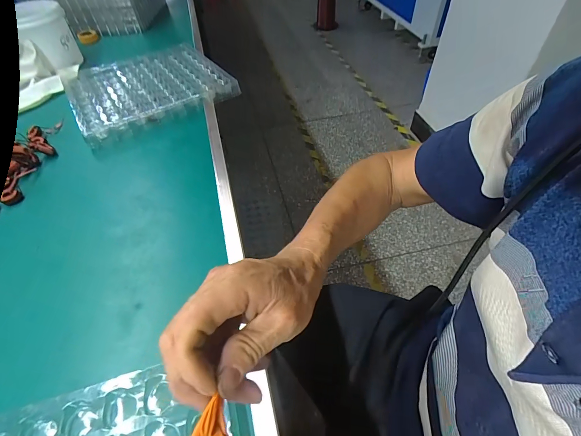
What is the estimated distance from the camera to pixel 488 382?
239 mm

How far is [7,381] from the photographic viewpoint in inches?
11.69

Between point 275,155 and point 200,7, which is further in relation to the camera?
point 200,7

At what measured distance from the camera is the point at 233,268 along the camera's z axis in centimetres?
19.7

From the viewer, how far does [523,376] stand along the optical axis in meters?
0.188

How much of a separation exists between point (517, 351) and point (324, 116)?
1.794m

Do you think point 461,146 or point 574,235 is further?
point 461,146

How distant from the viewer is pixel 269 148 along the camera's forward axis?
160.3 centimetres

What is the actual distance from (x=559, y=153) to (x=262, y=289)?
211 millimetres

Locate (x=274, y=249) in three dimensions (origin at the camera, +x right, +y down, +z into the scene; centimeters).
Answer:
(-5.6, 10.9, 110.0)

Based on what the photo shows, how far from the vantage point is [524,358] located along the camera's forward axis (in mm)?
194

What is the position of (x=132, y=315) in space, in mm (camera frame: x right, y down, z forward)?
(-171, 105, 338)

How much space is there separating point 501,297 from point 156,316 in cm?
32.0

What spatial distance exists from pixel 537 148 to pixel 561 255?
0.079 metres

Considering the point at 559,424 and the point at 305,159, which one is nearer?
the point at 559,424

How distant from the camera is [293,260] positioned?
245mm

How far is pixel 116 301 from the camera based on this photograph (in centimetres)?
34.7

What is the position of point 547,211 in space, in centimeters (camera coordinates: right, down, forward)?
(16.7, -0.4, 20.3)

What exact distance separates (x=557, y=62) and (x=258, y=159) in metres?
1.148

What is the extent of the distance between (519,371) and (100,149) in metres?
0.607

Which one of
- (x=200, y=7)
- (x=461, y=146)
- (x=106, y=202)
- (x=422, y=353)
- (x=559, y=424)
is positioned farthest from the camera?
(x=200, y=7)

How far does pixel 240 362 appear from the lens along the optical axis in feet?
0.608

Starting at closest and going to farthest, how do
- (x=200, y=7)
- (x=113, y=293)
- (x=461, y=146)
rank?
(x=461, y=146) → (x=113, y=293) → (x=200, y=7)
